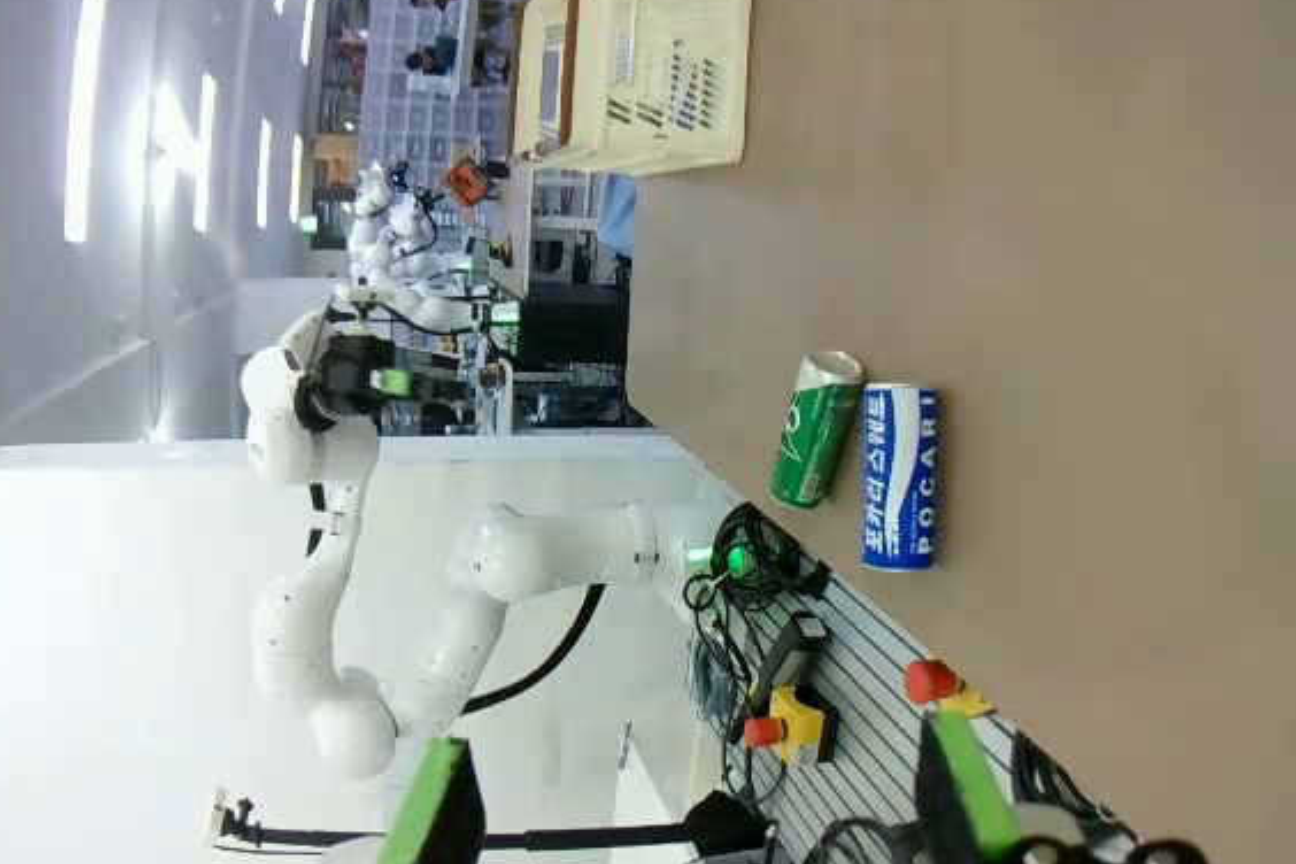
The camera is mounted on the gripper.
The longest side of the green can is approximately 0.139 metres.
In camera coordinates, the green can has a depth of 0.679 metres.
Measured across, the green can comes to 0.055 metres.
